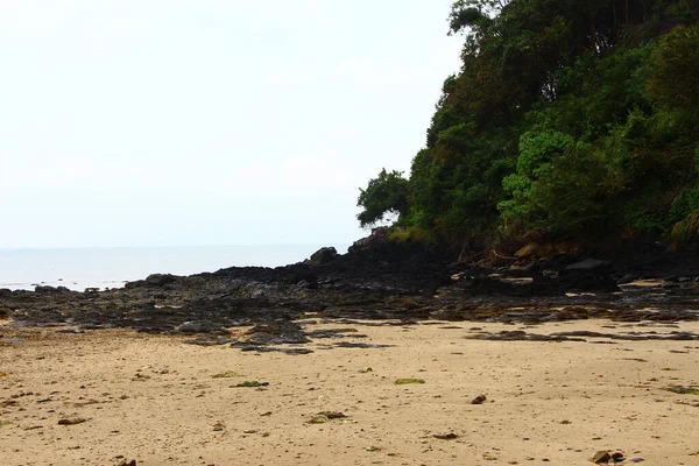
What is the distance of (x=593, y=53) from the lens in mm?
41188

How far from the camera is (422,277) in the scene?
28.8 meters

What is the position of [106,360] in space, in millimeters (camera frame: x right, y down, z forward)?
(-3491, 1833, 10289)

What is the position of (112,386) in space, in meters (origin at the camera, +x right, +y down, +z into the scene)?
(-2.67, 1.73, 8.08)

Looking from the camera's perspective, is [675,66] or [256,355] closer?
[256,355]

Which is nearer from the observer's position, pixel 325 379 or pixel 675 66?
pixel 325 379

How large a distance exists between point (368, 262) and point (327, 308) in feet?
71.5

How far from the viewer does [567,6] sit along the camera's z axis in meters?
41.6

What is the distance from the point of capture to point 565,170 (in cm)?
2909

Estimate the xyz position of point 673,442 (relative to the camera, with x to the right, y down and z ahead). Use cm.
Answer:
(219, 141, 484)

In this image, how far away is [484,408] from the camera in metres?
6.09

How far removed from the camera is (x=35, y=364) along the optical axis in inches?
394

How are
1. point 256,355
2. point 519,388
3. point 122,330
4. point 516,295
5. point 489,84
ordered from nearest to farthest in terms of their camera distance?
1. point 519,388
2. point 256,355
3. point 122,330
4. point 516,295
5. point 489,84

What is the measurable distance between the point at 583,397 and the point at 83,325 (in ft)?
42.2

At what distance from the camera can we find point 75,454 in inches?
204

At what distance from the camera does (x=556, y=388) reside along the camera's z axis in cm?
685

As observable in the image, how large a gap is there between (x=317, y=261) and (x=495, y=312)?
1415 inches

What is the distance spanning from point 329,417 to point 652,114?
29942 mm

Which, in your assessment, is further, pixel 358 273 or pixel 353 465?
pixel 358 273

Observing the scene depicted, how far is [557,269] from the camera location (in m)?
26.1

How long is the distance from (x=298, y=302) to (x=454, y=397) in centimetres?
1590

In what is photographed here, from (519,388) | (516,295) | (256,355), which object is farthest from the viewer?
(516,295)

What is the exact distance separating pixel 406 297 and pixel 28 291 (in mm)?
18874
